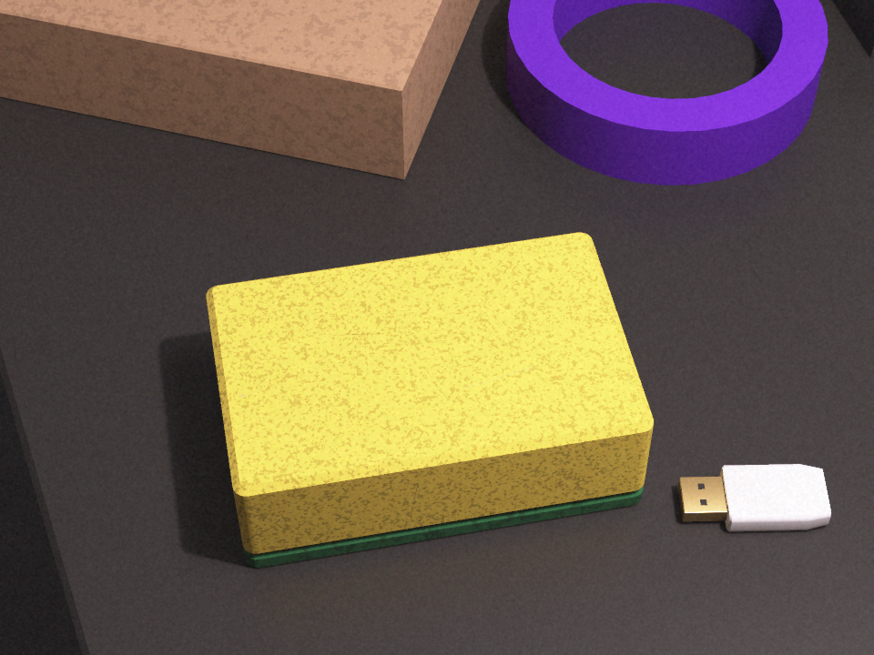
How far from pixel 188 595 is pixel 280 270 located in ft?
0.382

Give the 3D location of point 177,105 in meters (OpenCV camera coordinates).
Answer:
(-0.085, -0.072, 0.550)

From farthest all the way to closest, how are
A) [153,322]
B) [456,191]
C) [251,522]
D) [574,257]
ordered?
[456,191] → [153,322] → [574,257] → [251,522]

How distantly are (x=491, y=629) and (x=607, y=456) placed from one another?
55 millimetres

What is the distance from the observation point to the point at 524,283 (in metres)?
0.469

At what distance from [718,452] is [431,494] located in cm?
8.9

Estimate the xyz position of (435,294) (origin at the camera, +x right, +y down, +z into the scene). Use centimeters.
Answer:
(0.0, -0.9, 46.7)

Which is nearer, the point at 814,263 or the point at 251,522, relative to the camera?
the point at 251,522

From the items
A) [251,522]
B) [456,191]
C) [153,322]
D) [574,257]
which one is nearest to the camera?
[251,522]

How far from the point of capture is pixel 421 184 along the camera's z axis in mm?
546

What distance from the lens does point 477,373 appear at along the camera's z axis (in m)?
0.449

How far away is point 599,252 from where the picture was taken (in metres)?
0.527

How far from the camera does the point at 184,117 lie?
554mm

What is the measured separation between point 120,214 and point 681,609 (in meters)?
0.219

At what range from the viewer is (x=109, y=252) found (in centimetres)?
52.8

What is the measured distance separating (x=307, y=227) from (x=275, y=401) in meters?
0.104

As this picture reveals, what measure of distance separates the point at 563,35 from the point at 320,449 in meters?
0.219

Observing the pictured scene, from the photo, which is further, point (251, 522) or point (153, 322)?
point (153, 322)

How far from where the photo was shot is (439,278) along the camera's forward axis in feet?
1.543

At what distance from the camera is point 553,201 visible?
54.1 cm

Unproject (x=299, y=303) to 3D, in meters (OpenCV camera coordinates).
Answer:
(-0.038, -0.007, 0.465)

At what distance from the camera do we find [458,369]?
0.450 metres
